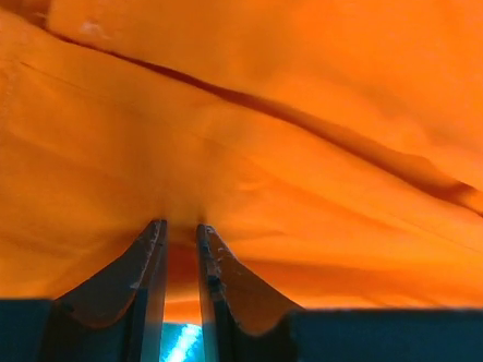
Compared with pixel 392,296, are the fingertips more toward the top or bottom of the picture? top
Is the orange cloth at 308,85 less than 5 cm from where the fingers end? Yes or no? no
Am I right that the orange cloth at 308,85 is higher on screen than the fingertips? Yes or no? yes
